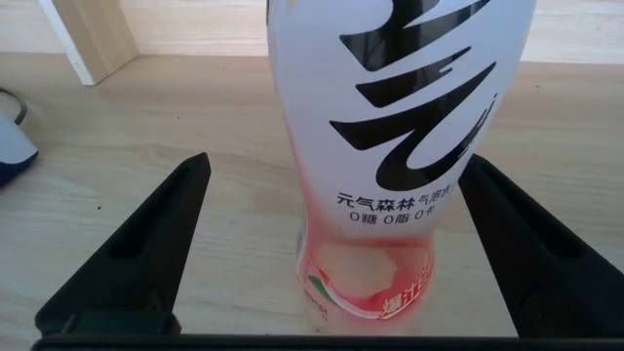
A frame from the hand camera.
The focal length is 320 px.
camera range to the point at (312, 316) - 7 in.
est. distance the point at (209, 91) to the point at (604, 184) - 15 in.
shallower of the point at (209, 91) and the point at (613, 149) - The point at (613, 149).
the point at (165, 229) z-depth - 3 in.
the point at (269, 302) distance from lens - 7 in.
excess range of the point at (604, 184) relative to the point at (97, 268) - 7 in.
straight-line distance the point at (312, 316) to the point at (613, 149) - 11 in.
